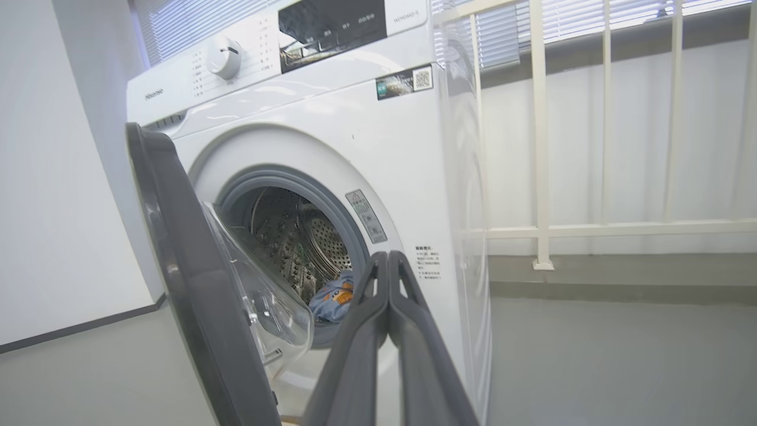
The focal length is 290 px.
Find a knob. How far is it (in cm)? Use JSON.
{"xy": [222, 51], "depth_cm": 37.5}
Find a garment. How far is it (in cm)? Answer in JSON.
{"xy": [329, 302], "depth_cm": 54.5}
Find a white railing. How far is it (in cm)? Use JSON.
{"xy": [545, 231], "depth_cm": 103.1}
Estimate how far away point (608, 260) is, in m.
1.067
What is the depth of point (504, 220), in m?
1.125
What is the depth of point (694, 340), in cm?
71.9
